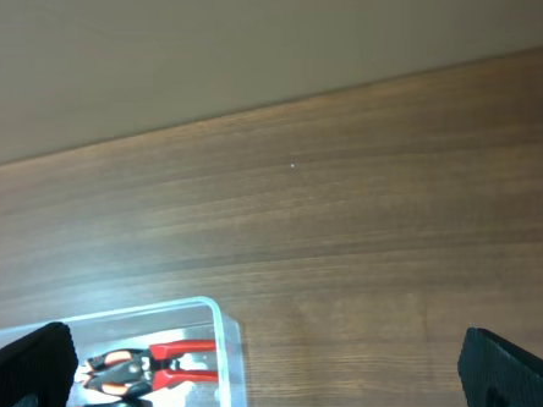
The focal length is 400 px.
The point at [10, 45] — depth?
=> 45.1cm
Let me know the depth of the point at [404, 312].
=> 42.9cm
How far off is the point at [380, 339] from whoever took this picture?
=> 42.5cm
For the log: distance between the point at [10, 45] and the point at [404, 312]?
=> 53.9cm
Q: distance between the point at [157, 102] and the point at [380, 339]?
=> 42.4cm
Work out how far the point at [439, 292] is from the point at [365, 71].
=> 29.5cm
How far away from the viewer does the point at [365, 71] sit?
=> 52.8cm
